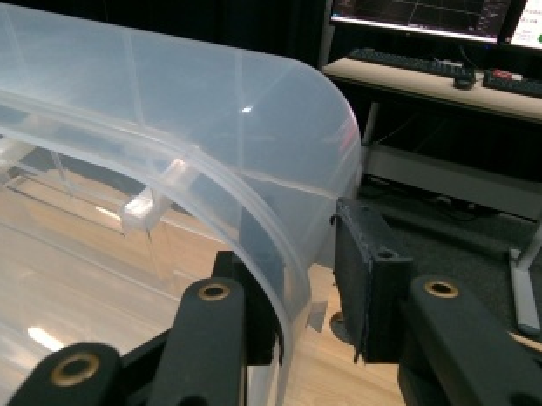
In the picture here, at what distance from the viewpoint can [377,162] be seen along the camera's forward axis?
1.66m

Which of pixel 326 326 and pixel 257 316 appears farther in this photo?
pixel 326 326

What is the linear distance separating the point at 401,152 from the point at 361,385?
1406 mm

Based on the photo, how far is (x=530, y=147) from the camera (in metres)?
1.76

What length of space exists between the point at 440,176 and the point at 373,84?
0.73 m

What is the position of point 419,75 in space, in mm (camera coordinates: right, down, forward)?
(471, -405, 1195)

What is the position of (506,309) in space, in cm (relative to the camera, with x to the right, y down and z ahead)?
(88.4, 39.9, 140.6)

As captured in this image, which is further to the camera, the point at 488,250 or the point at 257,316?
the point at 488,250

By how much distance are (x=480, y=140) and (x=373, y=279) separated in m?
2.02

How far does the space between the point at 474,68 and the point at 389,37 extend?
349 mm

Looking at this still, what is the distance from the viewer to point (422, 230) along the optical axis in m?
1.80

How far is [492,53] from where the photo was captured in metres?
1.40

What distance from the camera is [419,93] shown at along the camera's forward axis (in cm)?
101.2

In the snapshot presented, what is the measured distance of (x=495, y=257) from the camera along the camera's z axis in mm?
1677

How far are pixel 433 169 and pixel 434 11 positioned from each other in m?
0.61

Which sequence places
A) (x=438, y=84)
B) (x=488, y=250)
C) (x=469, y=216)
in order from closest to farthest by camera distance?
(x=438, y=84), (x=488, y=250), (x=469, y=216)

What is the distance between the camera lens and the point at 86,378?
5.2cm

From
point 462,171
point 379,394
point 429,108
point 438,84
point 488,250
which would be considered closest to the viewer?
point 379,394

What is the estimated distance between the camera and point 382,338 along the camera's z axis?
0.08 metres

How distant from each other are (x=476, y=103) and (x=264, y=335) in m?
1.09

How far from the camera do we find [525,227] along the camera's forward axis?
1.91 metres

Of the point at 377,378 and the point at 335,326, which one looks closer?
the point at 377,378

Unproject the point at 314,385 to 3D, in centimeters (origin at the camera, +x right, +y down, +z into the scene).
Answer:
(4.1, 17.0, 35.1)
